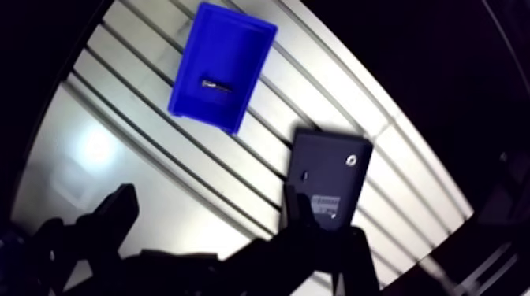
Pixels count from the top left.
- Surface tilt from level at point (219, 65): 2°
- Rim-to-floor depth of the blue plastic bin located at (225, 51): 7.3 centimetres
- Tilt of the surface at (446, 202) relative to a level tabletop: 0°
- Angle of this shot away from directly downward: 21°
